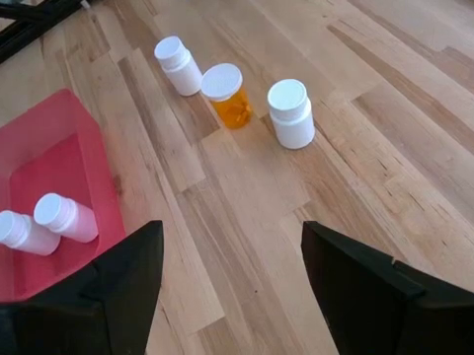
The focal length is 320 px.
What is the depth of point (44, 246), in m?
0.39
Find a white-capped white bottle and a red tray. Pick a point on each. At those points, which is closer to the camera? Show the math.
White-capped white bottle: pixel (180, 68), depth ~ 39.1 cm
Red tray: pixel (41, 157), depth ~ 48.9 cm
Depths: 39.1 < 48.9
Closer to the camera: white-capped white bottle
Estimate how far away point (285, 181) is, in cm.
33.5
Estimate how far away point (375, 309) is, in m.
0.07
